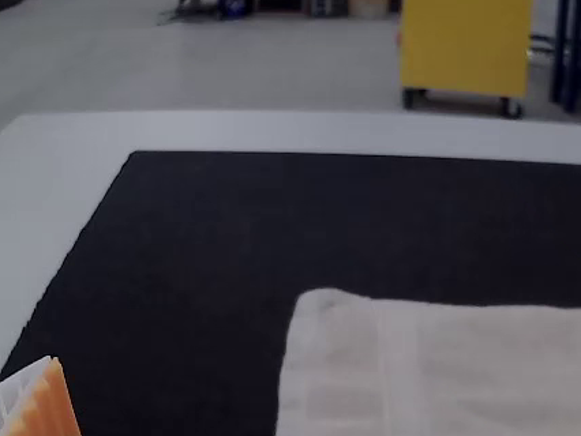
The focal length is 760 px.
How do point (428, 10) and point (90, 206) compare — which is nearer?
point (90, 206)

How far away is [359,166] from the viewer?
849 mm

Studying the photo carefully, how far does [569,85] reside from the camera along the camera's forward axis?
13.389 feet

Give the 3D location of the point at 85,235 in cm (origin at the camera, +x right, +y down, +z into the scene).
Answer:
(-19.1, 1.4, 67.3)

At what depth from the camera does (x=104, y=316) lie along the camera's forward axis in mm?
539

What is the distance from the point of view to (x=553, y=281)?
595mm

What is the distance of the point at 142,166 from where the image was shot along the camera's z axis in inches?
33.24

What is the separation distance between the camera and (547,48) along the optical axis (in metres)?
5.17

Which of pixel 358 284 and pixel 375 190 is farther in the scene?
pixel 375 190

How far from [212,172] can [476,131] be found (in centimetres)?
40.2

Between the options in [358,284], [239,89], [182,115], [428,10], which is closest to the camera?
[358,284]

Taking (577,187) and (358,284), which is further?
(577,187)

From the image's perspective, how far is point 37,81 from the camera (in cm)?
443.0

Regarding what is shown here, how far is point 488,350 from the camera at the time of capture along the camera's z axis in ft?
1.63

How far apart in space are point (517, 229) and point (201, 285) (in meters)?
0.31

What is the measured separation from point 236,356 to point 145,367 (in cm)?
6.3

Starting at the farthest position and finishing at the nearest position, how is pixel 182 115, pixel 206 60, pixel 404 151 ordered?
pixel 206 60, pixel 182 115, pixel 404 151

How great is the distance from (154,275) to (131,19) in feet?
19.79

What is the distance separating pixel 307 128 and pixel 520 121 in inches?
12.95

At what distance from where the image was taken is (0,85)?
444.1 cm

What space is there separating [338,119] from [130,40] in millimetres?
4782

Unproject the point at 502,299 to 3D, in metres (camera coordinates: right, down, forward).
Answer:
(0.164, 0.063, 0.567)

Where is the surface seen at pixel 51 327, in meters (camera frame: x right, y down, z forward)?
(-0.179, 0.079, 0.524)
